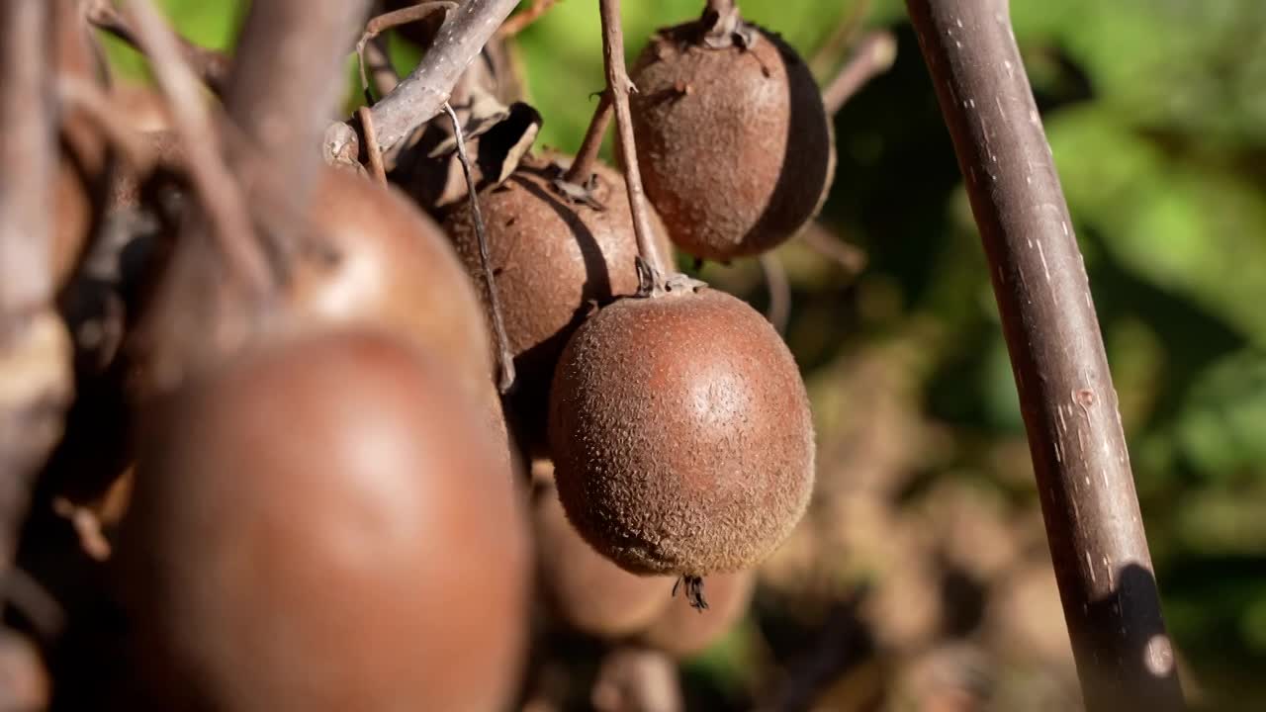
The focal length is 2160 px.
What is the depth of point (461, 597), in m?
0.275
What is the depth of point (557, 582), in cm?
53.4
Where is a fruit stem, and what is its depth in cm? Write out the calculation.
Position in the image: (484, 258)
Edges: (451, 104), (509, 391)
Span in the image = √((509 − 451)² + (391 − 104)²) = 293 px
Actual span ≈ 5.3 cm
Distance = focal length × actual span / span in the image = 2160 × 5.3 / 293 = 39.1 cm
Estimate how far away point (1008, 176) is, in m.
0.397
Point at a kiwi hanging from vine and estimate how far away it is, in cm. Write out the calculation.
Position in the image: (681, 435)
Edges: (651, 296), (696, 597)
Span in the image = √((696 − 651)² + (597 − 296)²) = 304 px
Actual span ≈ 5.4 cm
Distance = focal length × actual span / span in the image = 2160 × 5.4 / 304 = 38.4 cm
